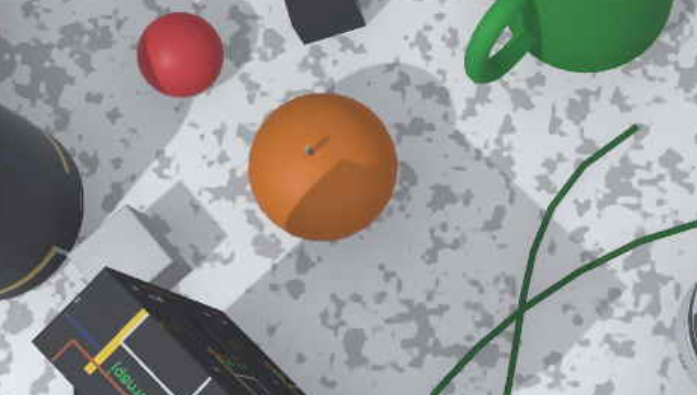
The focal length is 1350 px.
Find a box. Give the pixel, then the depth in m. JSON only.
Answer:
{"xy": [194, 394], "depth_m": 0.458}

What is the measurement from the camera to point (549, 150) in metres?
0.622

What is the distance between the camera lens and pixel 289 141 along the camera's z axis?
579mm

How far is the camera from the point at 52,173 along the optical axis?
60.7 centimetres

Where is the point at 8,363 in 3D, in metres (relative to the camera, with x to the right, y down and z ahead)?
(-0.156, 0.076, 0.643)

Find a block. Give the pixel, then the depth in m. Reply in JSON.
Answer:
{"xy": [130, 250], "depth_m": 0.608}

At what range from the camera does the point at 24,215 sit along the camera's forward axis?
581mm

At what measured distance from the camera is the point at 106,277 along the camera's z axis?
46.9cm

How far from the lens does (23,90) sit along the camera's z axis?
0.666 meters

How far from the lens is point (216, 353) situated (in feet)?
1.666

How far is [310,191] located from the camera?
1.889 feet
